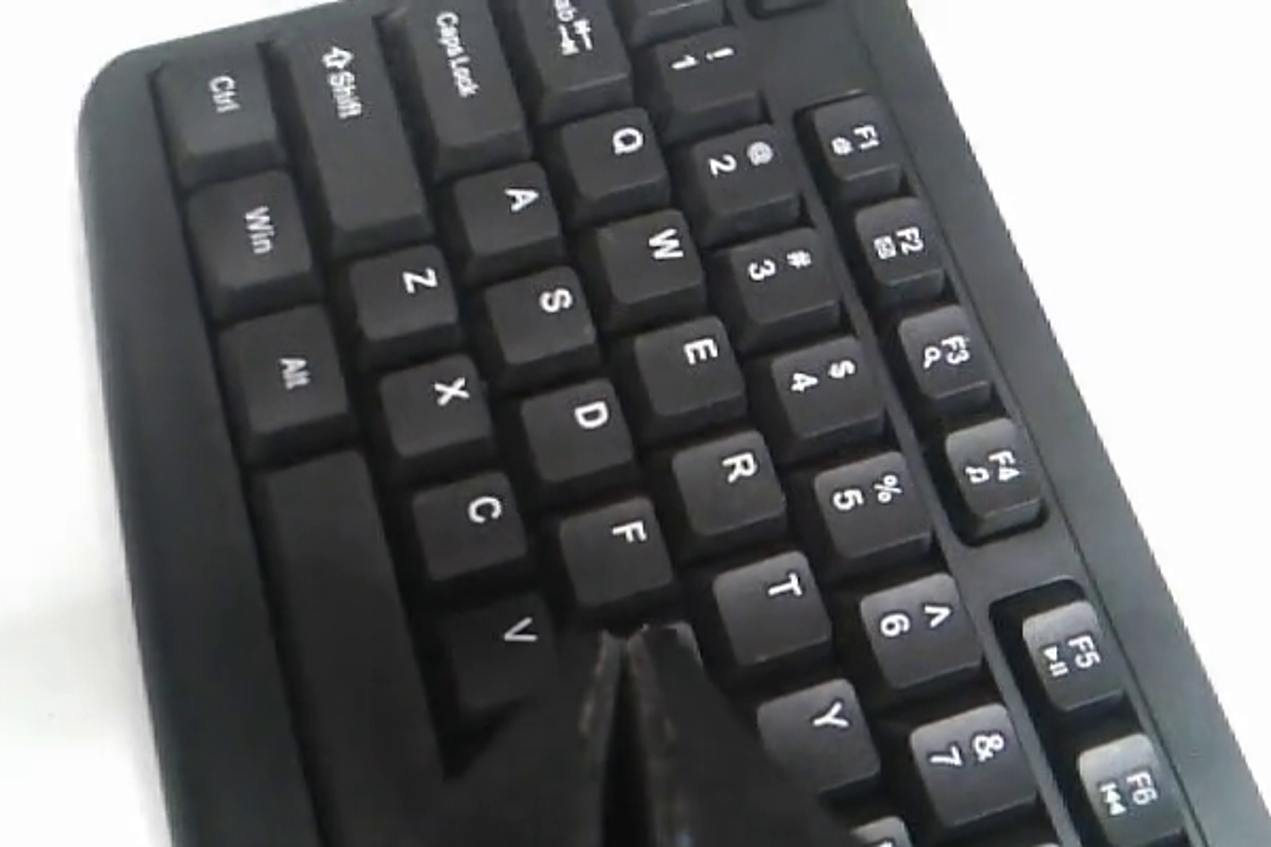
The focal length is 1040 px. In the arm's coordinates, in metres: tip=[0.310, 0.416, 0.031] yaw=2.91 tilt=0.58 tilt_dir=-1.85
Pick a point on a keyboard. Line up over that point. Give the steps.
Keyboard: at (520, 319)
Going straight down, the gripper lands at: (608, 751)
Offset right in the image ≈ -0.014 m
Offset up in the image ≈ 0.063 m
Image right, in the arm's axes = (cos(yaw), sin(yaw)) = (cos(2.91), sin(2.91)) = (-0.973, 0.230)
Image up, in the arm's axes = (-sin(yaw), cos(yaw)) = (-0.230, -0.973)
Move = offset right * image right + offset up * image up = -0.014 * (-0.973, 0.230) + 0.063 * (-0.230, -0.973) = (-0.001, -0.065) m
Target = tip + move = (0.310, 0.416) + (-0.001, -0.065) = (0.309, 0.351) m
Length of the move = sqrt((-0.001)^2 + (-0.065)^2) = 0.065 m
Lined up before the move (within 0.02 m)? 0.065 >= 0.02, so no
